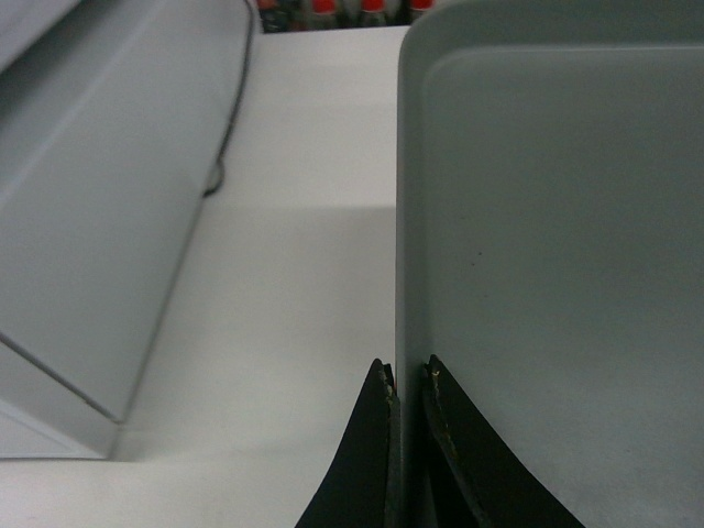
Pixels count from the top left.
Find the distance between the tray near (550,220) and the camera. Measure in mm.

129 mm

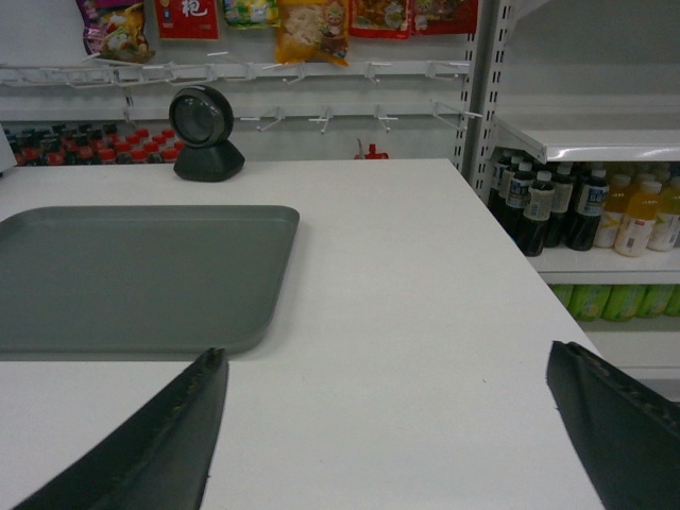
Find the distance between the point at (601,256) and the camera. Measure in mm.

1084 mm

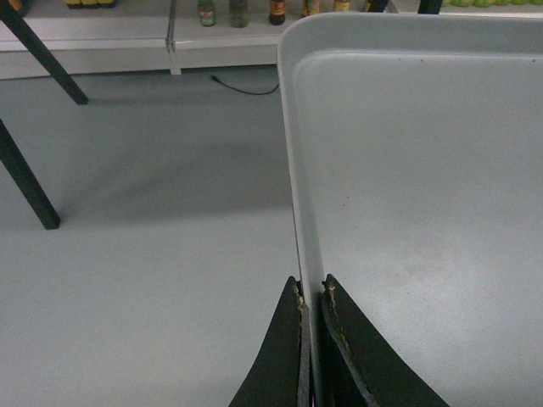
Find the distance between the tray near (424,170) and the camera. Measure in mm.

134 mm

